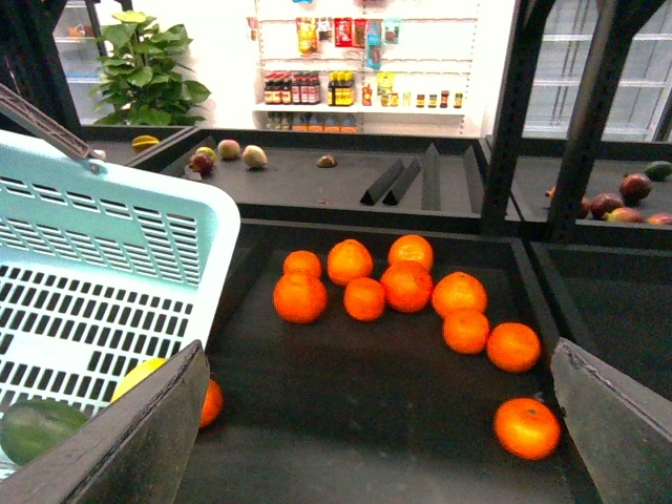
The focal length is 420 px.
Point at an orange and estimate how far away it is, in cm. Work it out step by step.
Pixel: (515, 345)
Edges: (503, 370), (525, 325)
Size in pixels = sqrt((525 - 503)**2 + (370 - 325)**2) = 50 px
Physical size ~ 7.9 cm
Depth = focal length * physical size / size in pixels = 420 * 7.9 / 50 = 66.4 cm
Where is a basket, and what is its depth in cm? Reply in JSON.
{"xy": [116, 252], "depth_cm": 45.0}
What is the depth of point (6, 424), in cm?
36.0
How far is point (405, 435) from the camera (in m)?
0.58
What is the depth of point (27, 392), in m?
0.42
